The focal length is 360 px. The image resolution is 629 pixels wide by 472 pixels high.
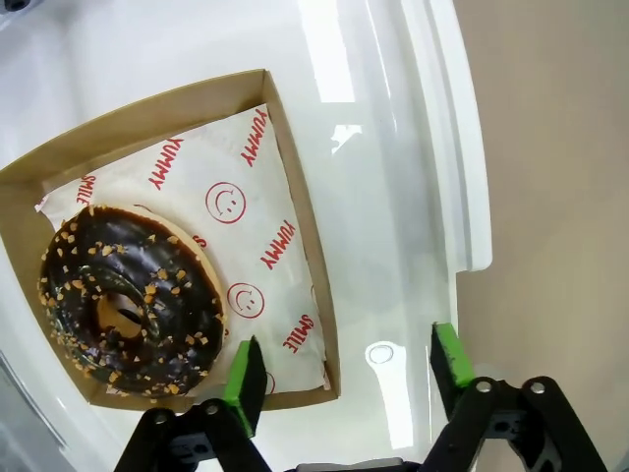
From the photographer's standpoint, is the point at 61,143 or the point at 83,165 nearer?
the point at 61,143

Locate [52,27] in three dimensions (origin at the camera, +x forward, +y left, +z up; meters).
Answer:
(0.114, 0.124, 0.102)

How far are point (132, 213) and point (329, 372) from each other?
0.11 metres

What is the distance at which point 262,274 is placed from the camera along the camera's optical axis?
15.2 cm

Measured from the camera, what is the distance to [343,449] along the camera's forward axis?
7.74 inches

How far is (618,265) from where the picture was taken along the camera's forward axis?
0.16 metres

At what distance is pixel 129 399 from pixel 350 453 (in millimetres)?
137

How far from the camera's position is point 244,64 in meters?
0.12

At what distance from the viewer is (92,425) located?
0.661ft

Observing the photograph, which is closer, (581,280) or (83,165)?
(83,165)

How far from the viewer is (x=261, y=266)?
151mm

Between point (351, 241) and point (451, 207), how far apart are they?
0.04 meters

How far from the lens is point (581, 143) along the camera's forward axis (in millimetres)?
139

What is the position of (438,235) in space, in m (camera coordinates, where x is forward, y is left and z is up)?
(0.137, -0.050, 0.002)

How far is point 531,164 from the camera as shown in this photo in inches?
5.67

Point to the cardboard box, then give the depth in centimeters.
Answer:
(198, 98), 11.9 centimeters

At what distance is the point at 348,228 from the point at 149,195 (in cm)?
8.7

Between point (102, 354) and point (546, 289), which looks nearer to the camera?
point (102, 354)
